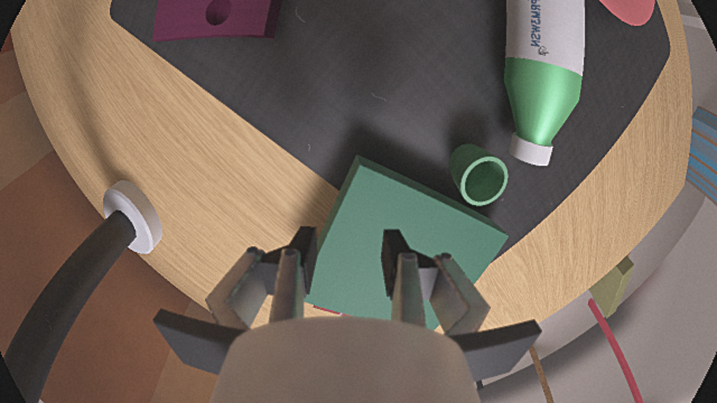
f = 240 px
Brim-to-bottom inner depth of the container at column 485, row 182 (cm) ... 2.9 cm
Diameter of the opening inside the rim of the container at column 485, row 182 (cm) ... 2.9 cm
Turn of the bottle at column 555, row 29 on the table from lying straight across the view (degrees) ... 89°
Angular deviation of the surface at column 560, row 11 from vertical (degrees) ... 68°
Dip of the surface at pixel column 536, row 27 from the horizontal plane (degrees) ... 54°
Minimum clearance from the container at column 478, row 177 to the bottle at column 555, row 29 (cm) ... 1.0 cm
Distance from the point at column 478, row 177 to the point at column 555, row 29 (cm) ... 11.8 cm
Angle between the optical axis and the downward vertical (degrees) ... 31°
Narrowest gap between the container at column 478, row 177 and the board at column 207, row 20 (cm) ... 14.2 cm
